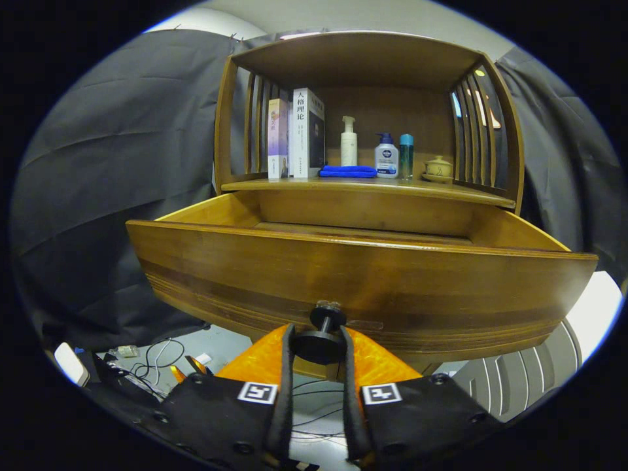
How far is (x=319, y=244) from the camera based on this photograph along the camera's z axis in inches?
5.11

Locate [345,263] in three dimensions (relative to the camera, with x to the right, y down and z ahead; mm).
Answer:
(19, 20, 131)

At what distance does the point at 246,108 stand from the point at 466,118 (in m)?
0.55

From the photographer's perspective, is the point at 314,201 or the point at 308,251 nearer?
the point at 308,251

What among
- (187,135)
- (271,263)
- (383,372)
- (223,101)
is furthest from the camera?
(187,135)

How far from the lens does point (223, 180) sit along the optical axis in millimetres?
407

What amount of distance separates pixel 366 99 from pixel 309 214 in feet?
1.55

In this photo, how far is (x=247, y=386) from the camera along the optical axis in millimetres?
62

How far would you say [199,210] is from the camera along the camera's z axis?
320 millimetres

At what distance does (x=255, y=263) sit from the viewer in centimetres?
14.9

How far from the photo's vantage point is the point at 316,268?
137 mm

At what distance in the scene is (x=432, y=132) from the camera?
49.8cm

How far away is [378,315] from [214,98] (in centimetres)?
126.8

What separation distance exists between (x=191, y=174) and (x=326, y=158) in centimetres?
64.2

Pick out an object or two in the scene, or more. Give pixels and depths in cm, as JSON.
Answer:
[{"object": "bottles", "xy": [379, 150], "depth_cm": 48.2}, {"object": "drawer", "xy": [357, 274], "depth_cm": 13.1}, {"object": "countertop", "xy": [369, 186], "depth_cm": 30.9}]

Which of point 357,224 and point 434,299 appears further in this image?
point 357,224

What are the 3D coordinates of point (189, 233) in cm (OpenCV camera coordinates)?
(-10.4, -0.3, 15.8)

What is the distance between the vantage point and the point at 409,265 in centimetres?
12.0
